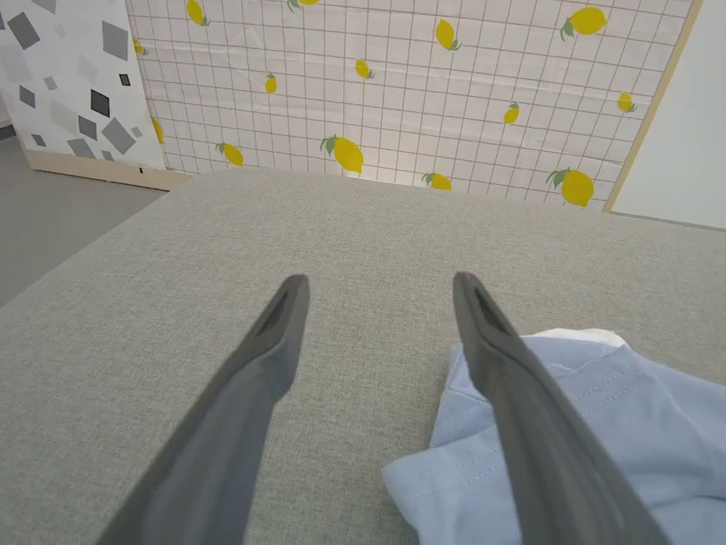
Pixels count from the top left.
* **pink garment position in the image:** Not in frame
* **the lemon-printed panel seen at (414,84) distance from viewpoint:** 0.842 m
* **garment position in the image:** (640,424)
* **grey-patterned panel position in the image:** (58,84)
